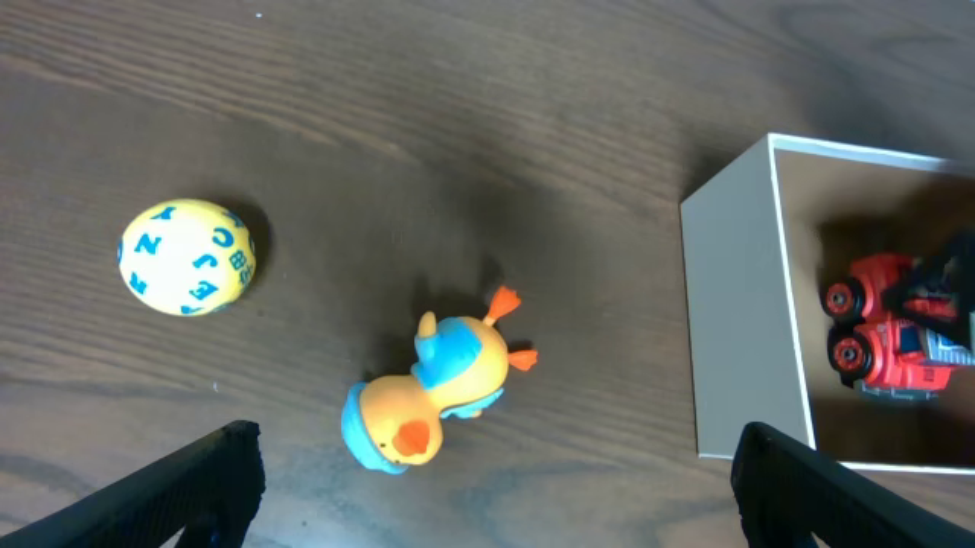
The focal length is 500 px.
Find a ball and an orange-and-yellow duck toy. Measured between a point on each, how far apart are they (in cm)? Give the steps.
Ball: at (188, 264), depth: about 25.1 cm
Orange-and-yellow duck toy: at (398, 405), depth: about 25.9 cm
Gap in the image plane: about 13.0 cm
Depth gap = 25.9 - 25.1 = 0.8 cm
Distance = sqrt(gap in the image plane^2 + depth gap^2) = sqrt(13.0^2 + 0.8^2) = 13.0 cm
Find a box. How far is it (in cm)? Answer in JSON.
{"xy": [814, 204], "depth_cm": 36.8}
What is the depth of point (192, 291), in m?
0.256
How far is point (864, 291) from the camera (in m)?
0.345
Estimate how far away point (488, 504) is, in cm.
29.8
